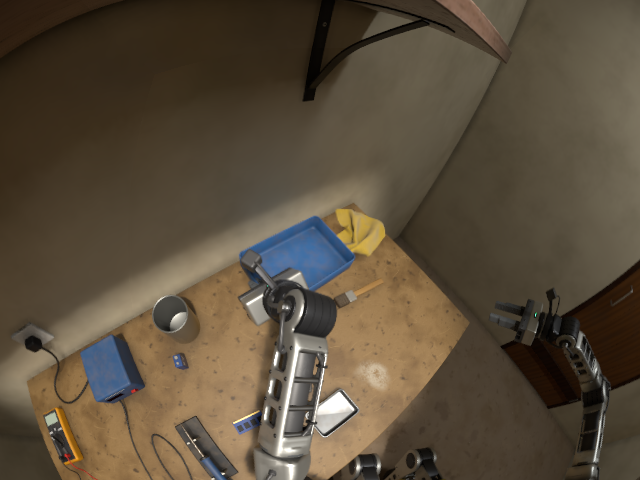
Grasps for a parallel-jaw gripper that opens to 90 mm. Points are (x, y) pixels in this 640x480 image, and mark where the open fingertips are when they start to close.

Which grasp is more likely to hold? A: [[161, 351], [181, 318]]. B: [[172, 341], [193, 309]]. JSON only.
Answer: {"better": "B", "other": "blocked"}

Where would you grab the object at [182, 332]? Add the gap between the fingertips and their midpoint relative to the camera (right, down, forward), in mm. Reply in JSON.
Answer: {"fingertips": [[176, 343], [196, 311]], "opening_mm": 81, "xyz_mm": [-267, 174, 417]}

